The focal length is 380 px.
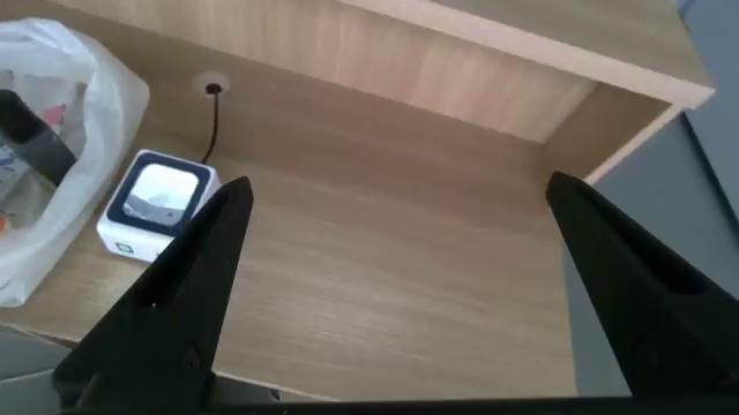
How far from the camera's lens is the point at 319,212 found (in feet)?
1.693

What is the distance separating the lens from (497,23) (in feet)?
1.188

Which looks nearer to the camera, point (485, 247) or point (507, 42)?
point (507, 42)

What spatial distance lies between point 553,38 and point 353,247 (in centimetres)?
32.6

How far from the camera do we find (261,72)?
2.038ft

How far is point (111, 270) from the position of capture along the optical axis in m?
0.421

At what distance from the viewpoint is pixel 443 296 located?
49.4 centimetres

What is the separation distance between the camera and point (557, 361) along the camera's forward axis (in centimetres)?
48.3

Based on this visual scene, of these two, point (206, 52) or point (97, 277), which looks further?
point (206, 52)

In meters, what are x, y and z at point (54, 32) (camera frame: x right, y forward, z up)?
(-0.361, 0.435, 0.203)

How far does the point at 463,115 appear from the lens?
65.7 cm

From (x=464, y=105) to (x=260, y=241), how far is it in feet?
1.318

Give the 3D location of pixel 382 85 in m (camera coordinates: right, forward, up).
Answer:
(0.027, 0.627, 0.202)

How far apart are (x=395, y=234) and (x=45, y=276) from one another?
40.4cm

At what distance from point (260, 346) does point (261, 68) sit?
1.442 ft

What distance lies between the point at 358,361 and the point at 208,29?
53.9cm

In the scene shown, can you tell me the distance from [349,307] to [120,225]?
265 mm

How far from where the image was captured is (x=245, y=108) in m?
0.577

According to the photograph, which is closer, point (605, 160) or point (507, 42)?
point (507, 42)

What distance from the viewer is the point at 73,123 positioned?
48.2cm

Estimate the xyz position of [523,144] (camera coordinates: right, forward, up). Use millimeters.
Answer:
(277, 662, 110)
